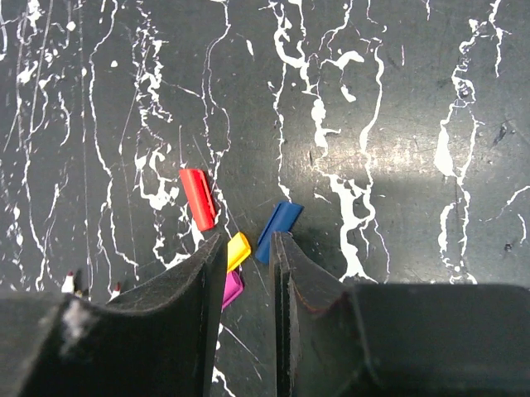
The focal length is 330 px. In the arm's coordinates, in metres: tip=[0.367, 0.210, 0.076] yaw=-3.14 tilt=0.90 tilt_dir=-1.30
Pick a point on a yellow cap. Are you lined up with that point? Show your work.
Yellow cap: at (238, 246)
Spot straight below the gripper: (279, 226)
Error right in the image ≈ -0.023 m
Error up in the image ≈ -0.012 m
Image right, in the arm's axes = (cos(yaw), sin(yaw)) = (cos(-3.14), sin(-3.14)) = (-1.000, -0.002)
Image up, in the arm's axes = (-sin(yaw), cos(yaw)) = (0.002, -1.000)
Move = error right × image right + error up × image up = -0.023 × (-1.000, -0.002) + (-0.012) × (0.002, -1.000) = (0.023, 0.012) m
New position = tip + move = (0.367, 0.210) + (0.023, 0.012) = (0.390, 0.222) m
Distance to move = √(0.023² + 0.012²) = 0.026 m
Lined up (within 0.02 m)? 0.026 ≥ 0.02, so no
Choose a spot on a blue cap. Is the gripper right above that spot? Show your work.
Blue cap: at (286, 212)
Spot straight below the gripper: (279, 226)
Error right in the image ≈ 0.007 m
Error up in the image ≈ 0.009 m
Image right, in the arm's axes = (cos(yaw), sin(yaw)) = (cos(-3.14), sin(-3.14)) = (-1.000, -0.002)
Image up, in the arm's axes = (-sin(yaw), cos(yaw)) = (0.002, -1.000)
Move = error right × image right + error up × image up = 0.007 × (-1.000, -0.002) + 0.009 × (0.002, -1.000) = (-0.007, -0.009) m
New position = tip + move = (0.367, 0.210) + (-0.007, -0.009) = (0.360, 0.201) m
Distance to move = √((-0.007)² + (-0.009)²) = 0.011 m
Lined up (within 0.02 m)? 0.011 < 0.02, so yes
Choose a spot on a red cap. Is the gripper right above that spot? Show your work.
Red cap: at (194, 178)
Spot straight below the gripper: (279, 226)
Error right in the image ≈ -0.053 m
Error up in the image ≈ 0.030 m
Image right, in the arm's axes = (cos(yaw), sin(yaw)) = (cos(-3.14), sin(-3.14)) = (-1.000, -0.002)
Image up, in the arm's axes = (-sin(yaw), cos(yaw)) = (0.002, -1.000)
Move = error right × image right + error up × image up = -0.053 × (-1.000, -0.002) + 0.030 × (0.002, -1.000) = (0.053, -0.030) m
New position = tip + move = (0.367, 0.210) + (0.053, -0.030) = (0.420, 0.180) m
Distance to move = √(0.053² + (-0.030)²) = 0.061 m
Lined up (within 0.02 m)? 0.061 ≥ 0.02, so no
